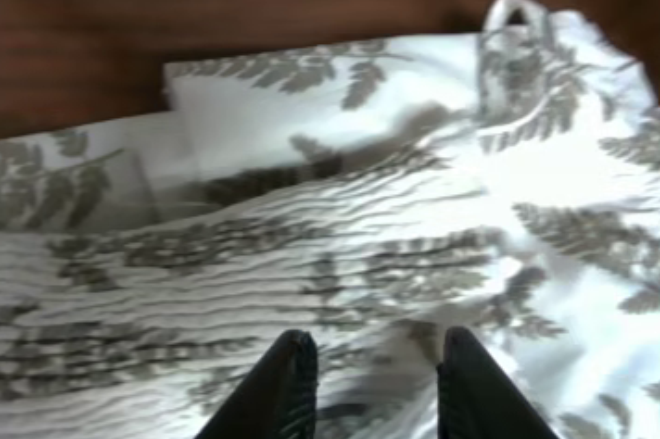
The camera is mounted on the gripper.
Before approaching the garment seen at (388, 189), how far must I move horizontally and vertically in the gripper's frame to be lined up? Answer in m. 0.008 to the right and 0.042 down
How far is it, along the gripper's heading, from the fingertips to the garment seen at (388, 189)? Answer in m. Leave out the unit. 0.125
